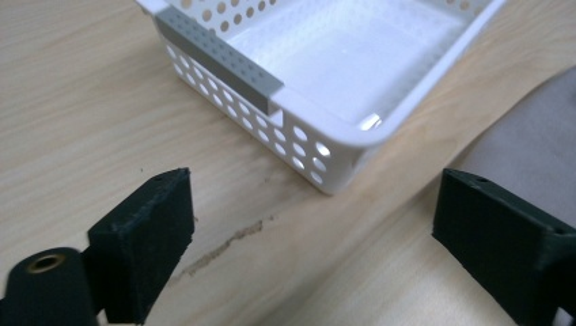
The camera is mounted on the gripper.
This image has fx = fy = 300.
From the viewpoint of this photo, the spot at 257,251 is 0.16 metres away.
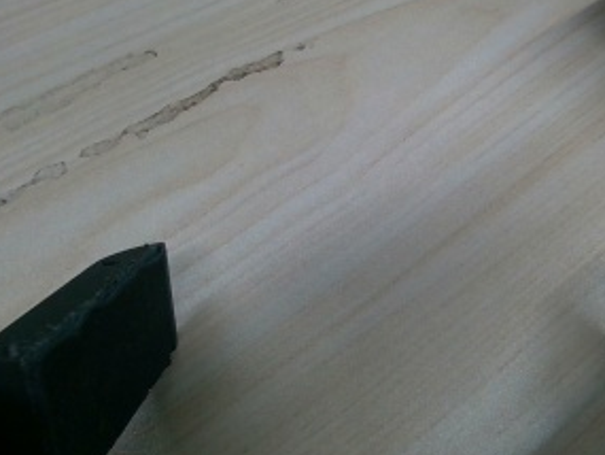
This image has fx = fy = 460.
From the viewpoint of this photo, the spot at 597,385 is 0.09 metres away.
